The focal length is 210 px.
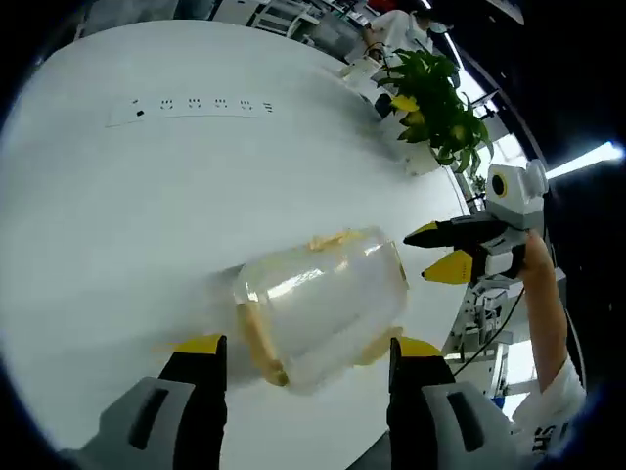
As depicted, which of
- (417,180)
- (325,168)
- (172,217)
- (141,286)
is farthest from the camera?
(417,180)

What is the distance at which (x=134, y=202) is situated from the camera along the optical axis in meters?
0.145

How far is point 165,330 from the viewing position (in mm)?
135

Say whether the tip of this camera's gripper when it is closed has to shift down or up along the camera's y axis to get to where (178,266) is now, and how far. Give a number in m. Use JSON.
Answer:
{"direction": "up", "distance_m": 0.029}

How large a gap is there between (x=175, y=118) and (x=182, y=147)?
0.055 m

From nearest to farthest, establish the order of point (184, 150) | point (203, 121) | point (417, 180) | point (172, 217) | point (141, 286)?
point (141, 286), point (172, 217), point (184, 150), point (203, 121), point (417, 180)

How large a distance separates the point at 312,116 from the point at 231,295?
14.07 inches

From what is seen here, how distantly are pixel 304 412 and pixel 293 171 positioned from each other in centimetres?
31.0

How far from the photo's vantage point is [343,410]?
0.204 meters

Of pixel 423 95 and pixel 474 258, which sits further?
pixel 423 95

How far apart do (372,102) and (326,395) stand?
0.881 m

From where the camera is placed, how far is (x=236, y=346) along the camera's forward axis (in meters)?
0.168

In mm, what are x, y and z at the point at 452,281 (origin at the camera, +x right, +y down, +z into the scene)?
(131, 36, 155)

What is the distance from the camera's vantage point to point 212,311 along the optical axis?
0.167 meters

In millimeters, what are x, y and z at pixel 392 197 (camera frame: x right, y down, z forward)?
(187, -102, 431)

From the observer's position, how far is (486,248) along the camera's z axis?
0.145 metres

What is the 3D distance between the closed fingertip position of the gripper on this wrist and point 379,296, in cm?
9.7

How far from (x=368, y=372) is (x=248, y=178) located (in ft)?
1.002

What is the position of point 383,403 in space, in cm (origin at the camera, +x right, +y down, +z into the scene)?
(12.1, 26.1, 24.4)

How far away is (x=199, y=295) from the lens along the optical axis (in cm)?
16.4

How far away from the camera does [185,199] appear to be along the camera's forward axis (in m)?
0.180

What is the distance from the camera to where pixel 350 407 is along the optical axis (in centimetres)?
21.1

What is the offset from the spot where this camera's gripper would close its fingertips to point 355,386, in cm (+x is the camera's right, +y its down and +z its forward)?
(6.5, 14.4, 10.2)

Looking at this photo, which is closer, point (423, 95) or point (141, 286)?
point (141, 286)

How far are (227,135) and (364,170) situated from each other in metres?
0.273

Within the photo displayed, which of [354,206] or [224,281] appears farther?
[354,206]

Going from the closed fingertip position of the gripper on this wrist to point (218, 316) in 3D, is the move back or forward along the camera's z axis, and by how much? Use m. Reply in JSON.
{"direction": "forward", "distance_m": 0.044}
